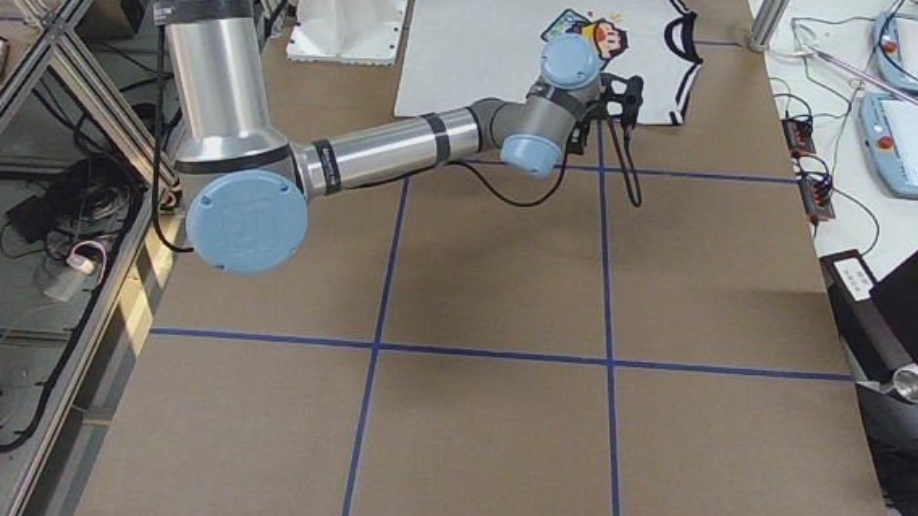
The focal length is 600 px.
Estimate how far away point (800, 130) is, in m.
1.38
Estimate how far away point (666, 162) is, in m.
1.25
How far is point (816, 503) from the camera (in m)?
0.89
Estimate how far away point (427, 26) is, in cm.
148.0
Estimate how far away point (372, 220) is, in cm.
116.3
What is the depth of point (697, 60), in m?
1.41
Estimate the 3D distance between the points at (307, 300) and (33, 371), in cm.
122.8
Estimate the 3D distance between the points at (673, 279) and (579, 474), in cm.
38.0
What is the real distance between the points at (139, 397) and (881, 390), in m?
1.26
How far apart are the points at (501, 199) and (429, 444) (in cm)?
46.5
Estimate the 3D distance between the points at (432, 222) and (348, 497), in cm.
48.5
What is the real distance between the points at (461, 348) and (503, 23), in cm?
83.3
